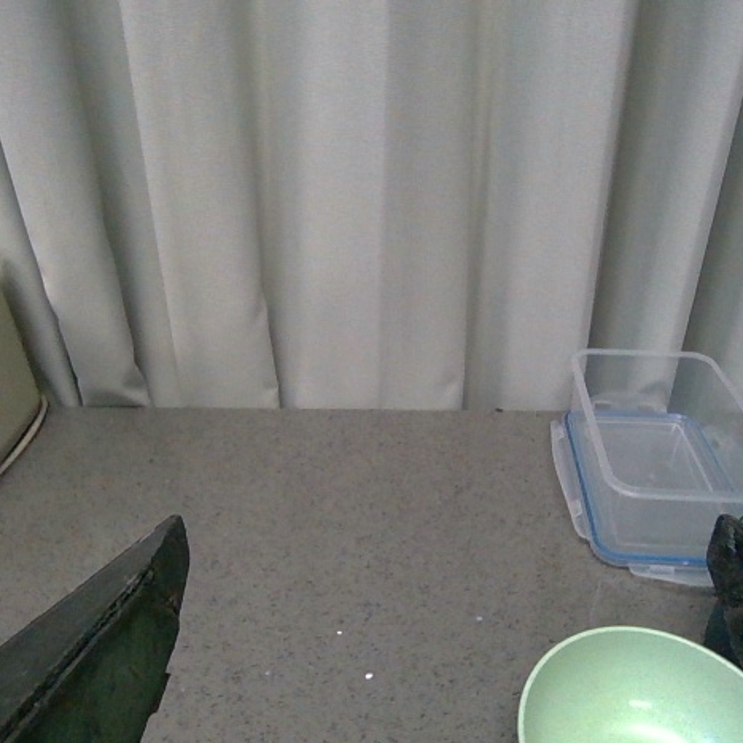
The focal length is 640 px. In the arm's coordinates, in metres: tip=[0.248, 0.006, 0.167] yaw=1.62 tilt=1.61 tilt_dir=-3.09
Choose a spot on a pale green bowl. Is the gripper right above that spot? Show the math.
Pale green bowl: at (646, 700)
Going straight down, the gripper lands: below the image
Gap right in the image ≈ 0.131 m
Gap up in the image ≈ 0.152 m
Image right, in the arm's axes = (cos(yaw), sin(yaw)) = (cos(1.62), sin(1.62)) = (-0.049, 0.999)
Image up, in the arm's axes = (-sin(yaw), cos(yaw)) = (-0.999, -0.049)
Move = gap right × image right + gap up × image up = 0.131 × (-0.049, 0.999) + 0.152 × (-0.999, -0.049) = (-0.158, 0.123) m
Target = tip + move = (0.248, 0.006) + (-0.158, 0.123) = (0.090, 0.129) m
Length of the move = √((-0.158)² + 0.123²) = 0.200 m
Lined up (within 0.02 m)? 0.200 ≥ 0.02, so no
